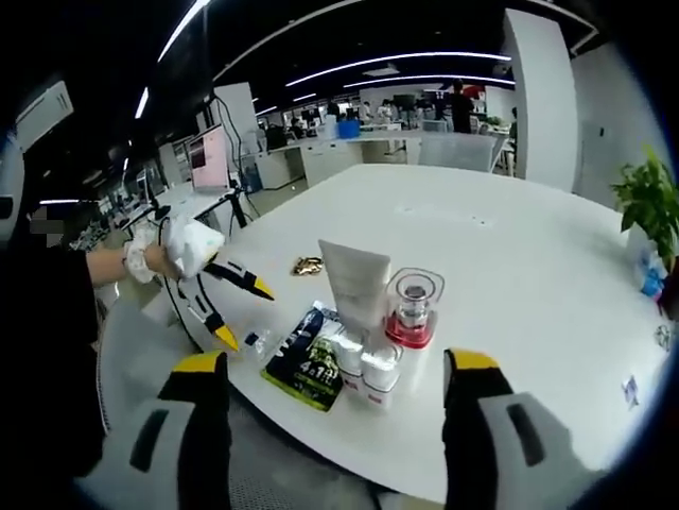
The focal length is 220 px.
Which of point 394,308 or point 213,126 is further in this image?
point 213,126

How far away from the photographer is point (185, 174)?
3.88 meters

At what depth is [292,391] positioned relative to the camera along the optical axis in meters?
0.24

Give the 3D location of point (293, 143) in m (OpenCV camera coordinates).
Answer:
(-0.704, -1.813, 3.315)

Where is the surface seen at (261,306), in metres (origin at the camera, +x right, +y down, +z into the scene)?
(-0.138, 0.097, 0.390)

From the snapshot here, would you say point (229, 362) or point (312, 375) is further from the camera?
point (229, 362)

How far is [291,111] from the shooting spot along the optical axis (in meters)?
4.79

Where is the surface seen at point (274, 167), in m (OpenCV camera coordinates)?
(-1.050, -1.472, 3.488)

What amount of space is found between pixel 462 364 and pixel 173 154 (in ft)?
18.64

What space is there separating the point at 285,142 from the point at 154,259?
3.76 meters

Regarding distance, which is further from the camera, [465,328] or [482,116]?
[482,116]

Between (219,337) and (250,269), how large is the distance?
248 millimetres

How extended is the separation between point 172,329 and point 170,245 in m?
0.27

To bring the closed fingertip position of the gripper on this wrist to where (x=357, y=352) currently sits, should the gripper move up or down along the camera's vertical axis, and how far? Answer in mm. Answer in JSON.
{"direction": "down", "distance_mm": 22}

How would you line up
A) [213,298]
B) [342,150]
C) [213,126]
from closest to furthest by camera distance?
1. [213,298]
2. [213,126]
3. [342,150]

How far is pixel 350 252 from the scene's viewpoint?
6.20 inches

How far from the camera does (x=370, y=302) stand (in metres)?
0.17

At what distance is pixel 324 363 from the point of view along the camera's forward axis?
27.1cm

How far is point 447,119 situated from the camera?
258.8cm

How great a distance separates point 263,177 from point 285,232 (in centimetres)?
351.9

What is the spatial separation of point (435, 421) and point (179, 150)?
568.7 centimetres

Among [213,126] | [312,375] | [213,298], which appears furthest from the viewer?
[213,126]

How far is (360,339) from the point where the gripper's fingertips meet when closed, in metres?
0.04

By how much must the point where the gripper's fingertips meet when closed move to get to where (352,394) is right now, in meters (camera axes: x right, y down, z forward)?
(0.009, 0.114, 0.103)

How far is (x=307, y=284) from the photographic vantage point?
421 millimetres

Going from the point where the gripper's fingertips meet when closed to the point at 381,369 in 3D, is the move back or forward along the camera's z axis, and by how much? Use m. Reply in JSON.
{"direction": "forward", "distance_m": 0.022}

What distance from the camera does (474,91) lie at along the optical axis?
9.965 feet
